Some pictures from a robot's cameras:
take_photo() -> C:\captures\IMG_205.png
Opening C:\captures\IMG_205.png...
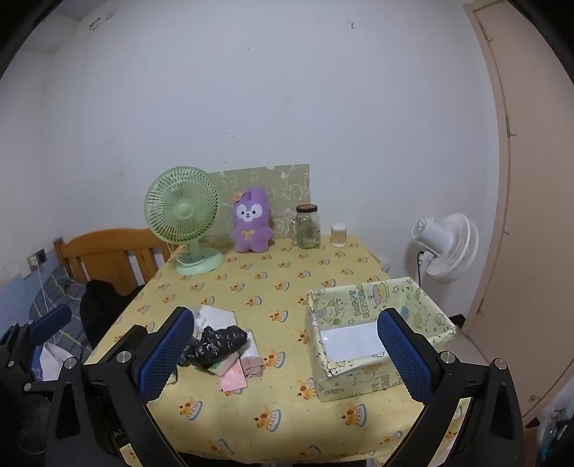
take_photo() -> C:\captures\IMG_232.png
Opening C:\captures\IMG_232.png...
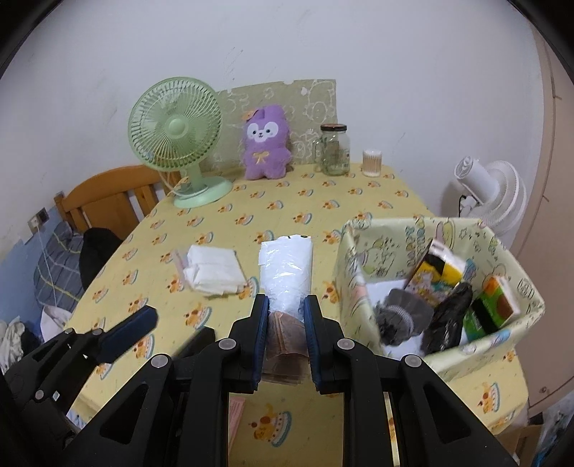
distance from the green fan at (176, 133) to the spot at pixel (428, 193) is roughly 82.6 centimetres
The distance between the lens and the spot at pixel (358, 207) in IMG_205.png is 82.1 centimetres.
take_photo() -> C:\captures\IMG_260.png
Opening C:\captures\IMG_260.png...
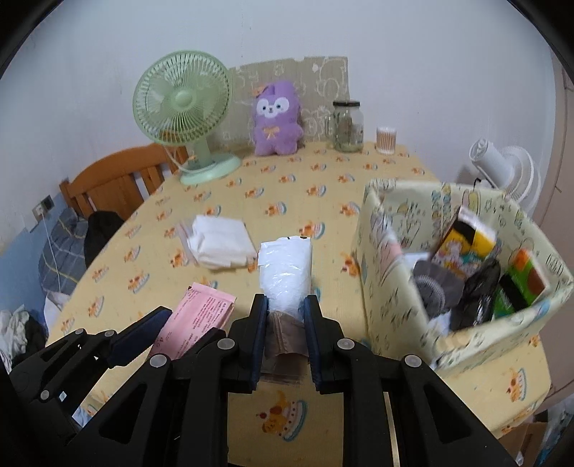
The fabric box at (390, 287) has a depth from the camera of 11.6 centimetres.
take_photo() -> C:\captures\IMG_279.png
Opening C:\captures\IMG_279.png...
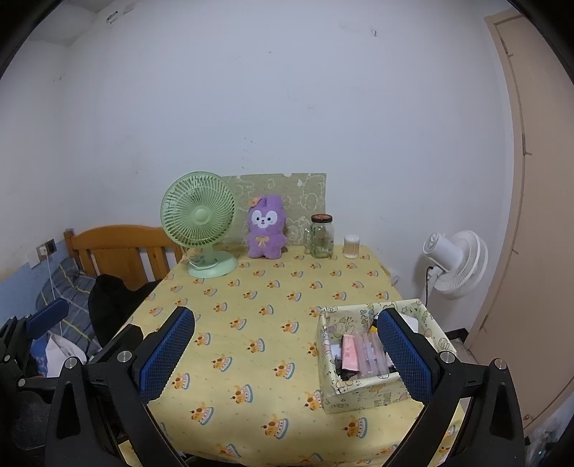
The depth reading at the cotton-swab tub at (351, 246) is 73.5 centimetres.
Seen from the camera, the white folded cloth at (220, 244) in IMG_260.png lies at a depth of 24.2 centimetres.
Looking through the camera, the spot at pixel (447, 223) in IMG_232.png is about 20.5 centimetres away.
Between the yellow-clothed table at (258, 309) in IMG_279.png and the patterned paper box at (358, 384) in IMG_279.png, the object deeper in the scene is the yellow-clothed table.
